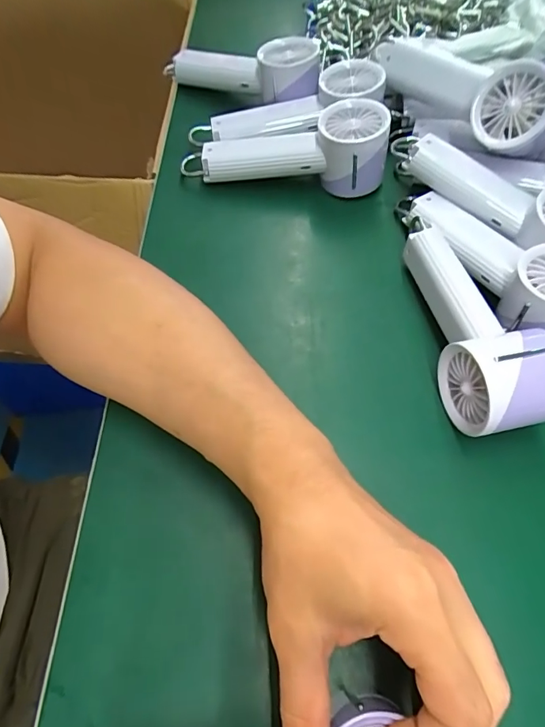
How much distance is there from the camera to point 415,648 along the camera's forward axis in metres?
0.170

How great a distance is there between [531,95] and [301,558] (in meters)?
0.385

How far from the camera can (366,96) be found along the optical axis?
403mm

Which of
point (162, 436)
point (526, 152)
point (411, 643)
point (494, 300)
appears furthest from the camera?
point (526, 152)

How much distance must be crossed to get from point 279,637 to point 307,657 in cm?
1.5

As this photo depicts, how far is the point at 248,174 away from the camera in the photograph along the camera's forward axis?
41.9 cm

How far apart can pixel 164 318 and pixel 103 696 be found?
215mm

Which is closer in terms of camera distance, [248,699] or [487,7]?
[248,699]

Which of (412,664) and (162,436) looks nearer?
(412,664)

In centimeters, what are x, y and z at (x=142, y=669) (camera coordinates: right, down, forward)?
(-7.4, 17.4, 24.9)

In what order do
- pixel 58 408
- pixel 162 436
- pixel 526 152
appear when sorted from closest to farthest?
pixel 162 436 → pixel 526 152 → pixel 58 408

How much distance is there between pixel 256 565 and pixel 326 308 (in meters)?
0.204

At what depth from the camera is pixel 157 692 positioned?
0.245 m

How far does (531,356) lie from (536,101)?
0.223m

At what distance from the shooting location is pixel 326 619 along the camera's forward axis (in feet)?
0.626

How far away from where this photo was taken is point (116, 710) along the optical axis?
0.786ft

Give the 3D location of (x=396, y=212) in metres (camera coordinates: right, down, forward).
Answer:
(0.117, -0.142, 0.415)

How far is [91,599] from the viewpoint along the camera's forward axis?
10.41 inches

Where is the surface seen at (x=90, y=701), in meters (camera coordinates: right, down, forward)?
(-0.099, 0.185, 0.240)

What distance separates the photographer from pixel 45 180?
0.443 metres

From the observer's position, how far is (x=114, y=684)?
24.5cm

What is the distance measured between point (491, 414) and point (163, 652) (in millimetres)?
241

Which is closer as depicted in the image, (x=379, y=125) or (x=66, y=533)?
(x=379, y=125)
